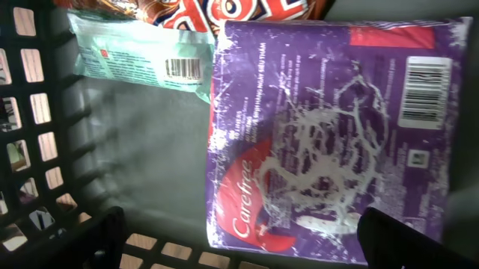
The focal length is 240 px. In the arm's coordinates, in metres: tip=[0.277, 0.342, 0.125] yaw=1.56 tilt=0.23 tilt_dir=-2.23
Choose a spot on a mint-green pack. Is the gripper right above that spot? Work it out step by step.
Mint-green pack: at (135, 51)
Where the gripper would land: (254, 171)
Offset right in the image ≈ -0.085 m
Offset up in the image ≈ 0.064 m
Image right, in the arm's axes = (cos(yaw), sin(yaw)) = (cos(1.56), sin(1.56)) = (0.011, 1.000)
Image up, in the arm's axes = (-sin(yaw), cos(yaw)) = (-1.000, 0.011)
Move = offset right × image right + offset up × image up = -0.085 × (0.011, 1.000) + 0.064 × (-1.000, 0.011) = (-0.065, -0.084) m
Target = tip + move = (0.277, 0.342) + (-0.065, -0.084) = (0.212, 0.258) m
Length of the move = √((-0.065)² + (-0.084)²) = 0.106 m
Lined up (within 0.02 m)? 0.106 ≥ 0.02, so no
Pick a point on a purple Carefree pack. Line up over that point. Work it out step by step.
Purple Carefree pack: at (329, 134)
Where the gripper would land: (254, 171)
Offset right in the image ≈ 0.038 m
Offset up in the image ≈ 0.023 m
Image right, in the arm's axes = (cos(yaw), sin(yaw)) = (cos(1.56), sin(1.56)) = (0.011, 1.000)
Image up, in the arm's axes = (-sin(yaw), cos(yaw)) = (-1.000, 0.011)
Move = offset right × image right + offset up × image up = 0.038 × (0.011, 1.000) + 0.023 × (-1.000, 0.011) = (-0.023, 0.038) m
Target = tip + move = (0.277, 0.342) + (-0.023, 0.038) = (0.254, 0.380) m
Length of the move = √((-0.023)² + 0.038²) = 0.044 m
Already lined up (within 0.02 m)? 0.044 ≥ 0.02, so no
